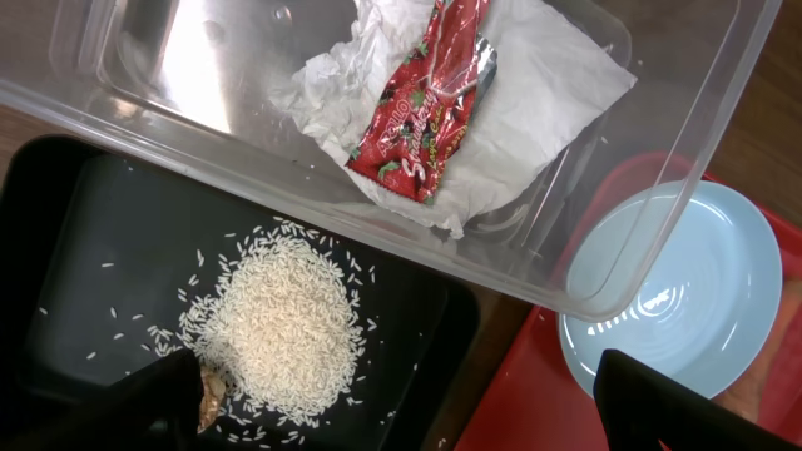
- Which side of the crumpled white-and-red wrapper, right or left in the image, would need padding to protect it from a sideways knock against the rice?
- left
- If the arm must approach the crumpled white-and-red wrapper from the side without crossing over the rice in the image, should it come from the right or left?
- right
- One statement says the plate @ (677, 288) is right of the image centre; another says it is left. Which should be rejected, the first or the second?
- the second
